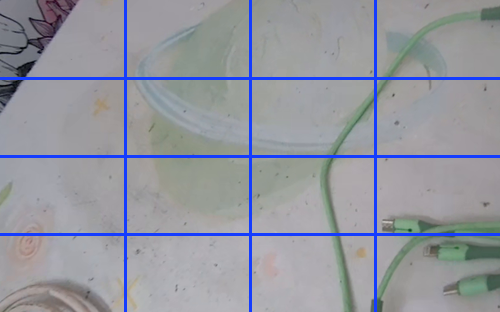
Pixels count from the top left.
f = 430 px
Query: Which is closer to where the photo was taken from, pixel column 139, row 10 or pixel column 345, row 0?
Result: pixel column 345, row 0
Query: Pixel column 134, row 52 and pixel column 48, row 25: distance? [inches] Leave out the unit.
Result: 8.2
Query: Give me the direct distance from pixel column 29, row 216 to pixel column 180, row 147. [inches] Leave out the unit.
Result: 6.8
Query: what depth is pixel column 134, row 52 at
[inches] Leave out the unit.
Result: 17.4
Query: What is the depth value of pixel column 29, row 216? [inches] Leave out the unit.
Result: 16.4
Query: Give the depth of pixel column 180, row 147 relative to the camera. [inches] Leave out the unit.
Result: 13.8
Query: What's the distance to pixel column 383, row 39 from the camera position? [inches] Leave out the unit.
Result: 11.6
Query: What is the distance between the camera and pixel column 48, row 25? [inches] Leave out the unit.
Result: 23.3
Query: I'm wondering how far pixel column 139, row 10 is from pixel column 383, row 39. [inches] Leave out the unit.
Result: 10.5
